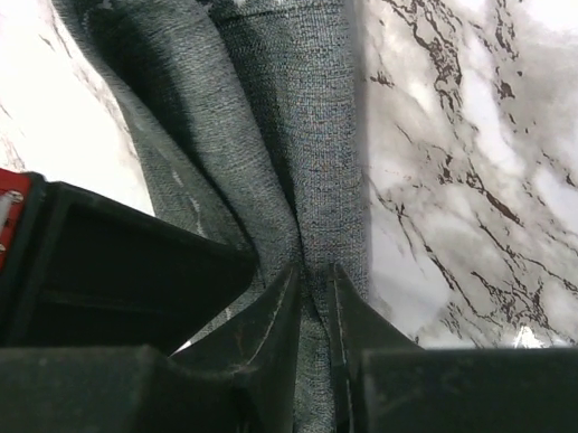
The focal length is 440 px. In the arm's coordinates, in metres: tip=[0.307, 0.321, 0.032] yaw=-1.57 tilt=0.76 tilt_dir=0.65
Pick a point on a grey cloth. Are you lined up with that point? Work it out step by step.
Grey cloth: at (218, 45)
Spot straight below the gripper: (318, 270)
Offset right in the image ≈ -0.033 m
Offset up in the image ≈ 0.074 m
Image right, in the arm's axes = (cos(yaw), sin(yaw)) = (cos(-1.57), sin(-1.57)) = (0.001, -1.000)
Image up, in the arm's axes = (-sin(yaw), cos(yaw)) = (1.000, 0.001)
Move = offset right × image right + offset up × image up = -0.033 × (0.001, -1.000) + 0.074 × (1.000, 0.001) = (0.074, 0.033) m
Target = tip + move = (0.307, 0.321) + (0.074, 0.033) = (0.381, 0.354) m
Distance to move = √(0.074² + 0.033²) = 0.081 m
Lined up (within 0.02 m)? 0.081 ≥ 0.02, so no
